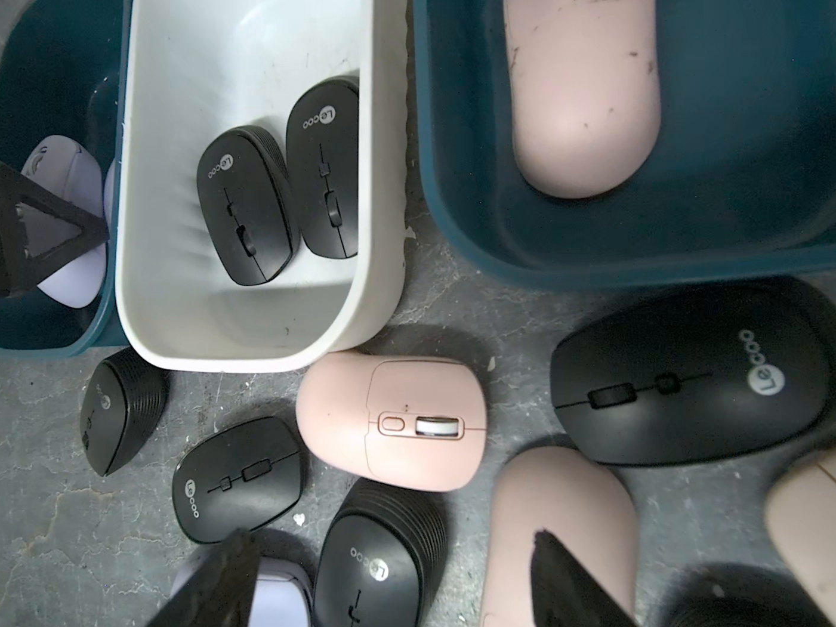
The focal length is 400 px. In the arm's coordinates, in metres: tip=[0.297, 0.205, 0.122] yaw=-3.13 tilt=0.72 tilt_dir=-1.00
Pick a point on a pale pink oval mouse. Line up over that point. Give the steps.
Pale pink oval mouse: pixel (388, 415)
Where the gripper would land: (496, 460)
Offset right in the picture ≈ -0.041 m
Offset up in the picture ≈ 0.021 m
Picture right, in the arm's axes = (cos(yaw), sin(yaw)) = (cos(-3.13), sin(-3.13)) = (-1.000, -0.012)
Picture up, in the arm's axes = (-sin(yaw), cos(yaw)) = (0.012, -1.000)
Move = offset right × picture right + offset up × picture up = -0.041 × (-1.000, -0.012) + 0.021 × (0.012, -1.000) = (0.041, -0.021) m
New position = tip + move = (0.297, 0.205) + (0.041, -0.021) = (0.338, 0.184) m
Length of the move = √(0.041² + (-0.021)²) = 0.046 m
Lined up to begin with (within 0.02 m)? 0.046 ≥ 0.02, so no
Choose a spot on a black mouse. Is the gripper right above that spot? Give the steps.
Black mouse: pixel (384, 544)
Where the gripper would land: (496, 460)
Offset right in the picture ≈ -0.046 m
Offset up in the picture ≈ -0.033 m
Picture right, in the arm's axes = (cos(yaw), sin(yaw)) = (cos(-3.13), sin(-3.13)) = (-1.000, -0.012)
Picture up, in the arm's axes = (-sin(yaw), cos(yaw)) = (0.012, -1.000)
Move = offset right × picture right + offset up × picture up = -0.046 × (-1.000, -0.012) + (-0.033) × (0.012, -1.000) = (0.046, 0.034) m
New position = tip + move = (0.297, 0.205) + (0.046, 0.034) = (0.343, 0.239) m
Length of the move = √(0.046² + 0.034²) = 0.057 m
Lined up (within 0.02 m)? 0.057 ≥ 0.02, so no
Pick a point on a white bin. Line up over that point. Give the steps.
White bin: pixel (245, 32)
Where the gripper would land: (496, 460)
Offset right in the picture ≈ -0.160 m
Offset up in the picture ≈ 0.257 m
Picture right, in the arm's axes = (cos(yaw), sin(yaw)) = (cos(-3.13), sin(-3.13)) = (-1.000, -0.012)
Picture up, in the arm's axes = (-sin(yaw), cos(yaw)) = (0.012, -1.000)
Move = offset right × picture right + offset up × picture up = -0.160 × (-1.000, -0.012) + 0.257 × (0.012, -1.000) = (0.163, -0.255) m
New position = tip + move = (0.297, 0.205) + (0.163, -0.255) = (0.460, -0.050) m
Length of the move = √(0.163² + (-0.255)²) = 0.303 m
Lined up to begin with (within 0.02 m)? 0.303 ≥ 0.02, so no
